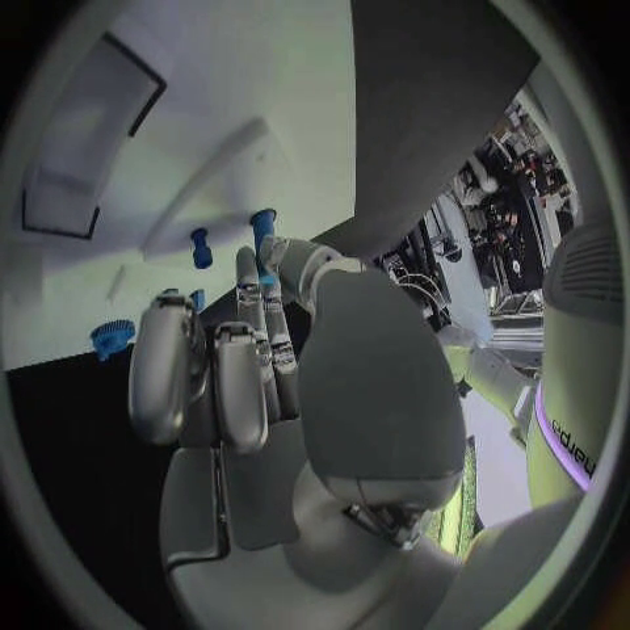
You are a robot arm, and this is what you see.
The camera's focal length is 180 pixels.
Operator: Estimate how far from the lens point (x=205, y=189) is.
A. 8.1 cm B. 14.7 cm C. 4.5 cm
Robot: A.
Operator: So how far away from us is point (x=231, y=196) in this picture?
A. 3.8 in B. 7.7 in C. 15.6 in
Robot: A.
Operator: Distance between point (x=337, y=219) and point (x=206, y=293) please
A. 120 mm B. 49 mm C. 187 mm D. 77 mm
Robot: C.
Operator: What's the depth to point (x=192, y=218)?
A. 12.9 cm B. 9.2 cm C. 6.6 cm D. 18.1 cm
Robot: B.
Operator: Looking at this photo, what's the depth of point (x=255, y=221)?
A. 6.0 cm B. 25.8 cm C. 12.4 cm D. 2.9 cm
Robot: C.
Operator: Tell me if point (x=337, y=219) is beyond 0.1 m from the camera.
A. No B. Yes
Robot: B.
